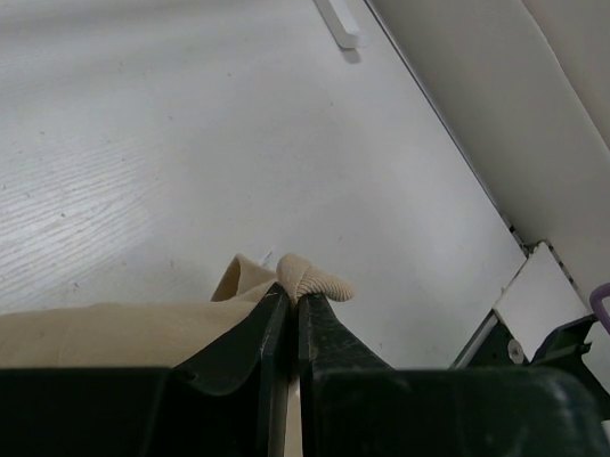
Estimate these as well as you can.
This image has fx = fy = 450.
Input: Tell me which of the spot at (559, 192) and the spot at (78, 427) is more distant from the lens.
Output: the spot at (559, 192)
Input: Which has the larger depth value, the spot at (285, 74) or the spot at (411, 27)?
Output: the spot at (411, 27)
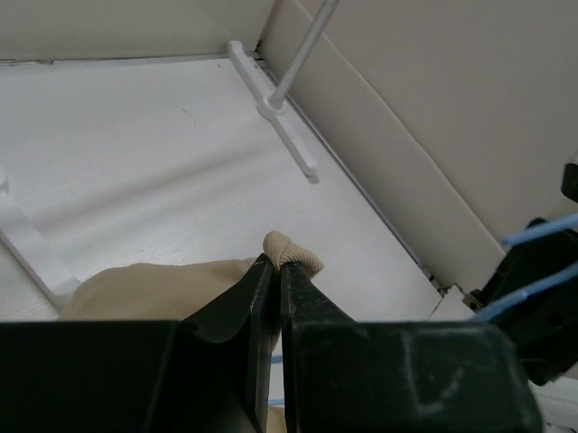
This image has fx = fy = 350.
Input: Tell me which of the spot at (407, 405) and the spot at (169, 236) is more distant from the lens.
Output: the spot at (169, 236)
Input: Which has the larger depth value, the spot at (117, 133) or the spot at (352, 288)?
Output: the spot at (352, 288)
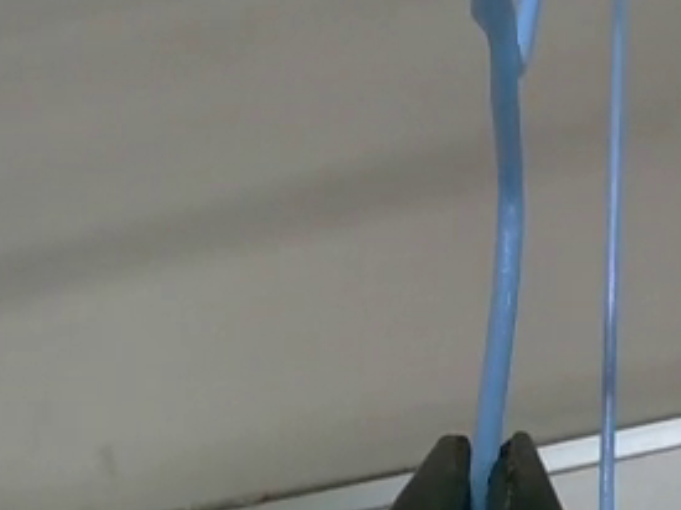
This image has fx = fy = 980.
Input: Tell me which of the spot at (402, 444) and the spot at (107, 117) is more distant from the lens.
Output: the spot at (402, 444)
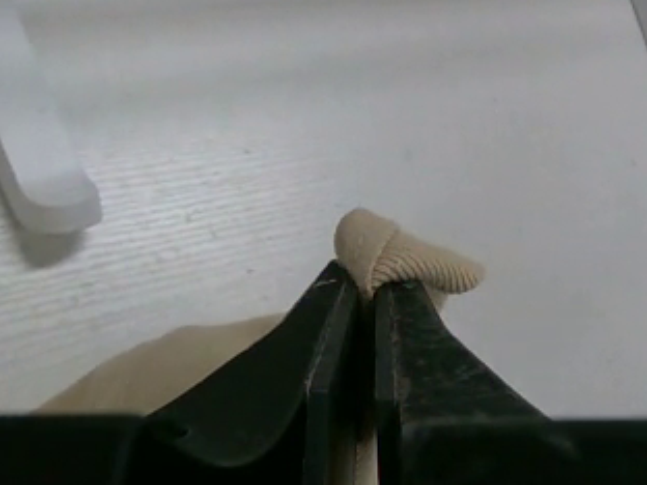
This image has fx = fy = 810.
Input: Tell me which of the spot at (376, 284) and the spot at (15, 81) is more distant from the lens.
Output: the spot at (15, 81)
